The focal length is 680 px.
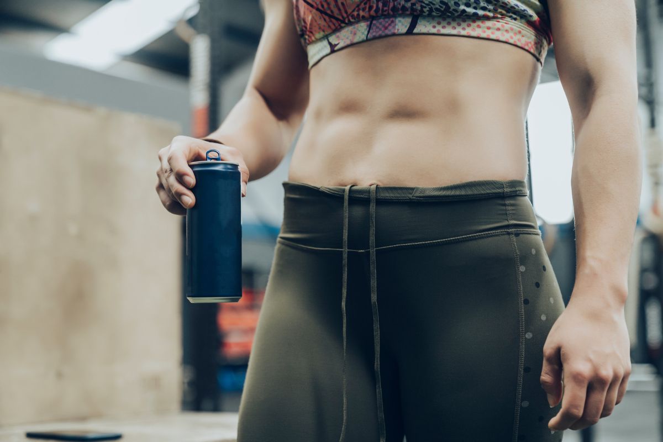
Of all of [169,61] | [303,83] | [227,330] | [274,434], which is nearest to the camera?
[274,434]

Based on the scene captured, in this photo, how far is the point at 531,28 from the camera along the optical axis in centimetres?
84

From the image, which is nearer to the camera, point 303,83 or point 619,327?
point 619,327

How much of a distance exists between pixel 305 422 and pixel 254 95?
0.51 meters

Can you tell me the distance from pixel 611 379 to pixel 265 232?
7.17m

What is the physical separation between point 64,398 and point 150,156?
890 mm

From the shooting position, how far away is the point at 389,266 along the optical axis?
0.79 metres

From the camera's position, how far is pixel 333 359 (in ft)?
2.67

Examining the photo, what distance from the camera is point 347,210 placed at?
2.63 feet

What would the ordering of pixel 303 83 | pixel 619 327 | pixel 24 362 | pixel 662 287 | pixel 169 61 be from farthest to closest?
pixel 169 61, pixel 662 287, pixel 24 362, pixel 303 83, pixel 619 327

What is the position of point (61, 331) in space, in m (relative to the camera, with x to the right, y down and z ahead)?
(-0.88, 0.36, 2.21)

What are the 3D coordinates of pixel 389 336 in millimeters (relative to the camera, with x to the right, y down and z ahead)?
(68, 137, 803)

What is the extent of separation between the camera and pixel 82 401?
2244 millimetres

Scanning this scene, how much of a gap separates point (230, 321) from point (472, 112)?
22.8 feet

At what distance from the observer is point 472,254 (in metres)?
0.77

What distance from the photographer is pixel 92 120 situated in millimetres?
2334

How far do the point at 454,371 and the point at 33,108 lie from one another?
187 cm

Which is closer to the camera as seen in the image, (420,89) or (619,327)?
(619,327)

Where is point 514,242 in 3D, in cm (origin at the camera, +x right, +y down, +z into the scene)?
(21, 2, 77)

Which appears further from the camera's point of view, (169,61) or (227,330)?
(169,61)

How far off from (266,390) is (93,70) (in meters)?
2.80

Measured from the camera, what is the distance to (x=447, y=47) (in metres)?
0.81

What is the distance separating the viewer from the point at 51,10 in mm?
8047
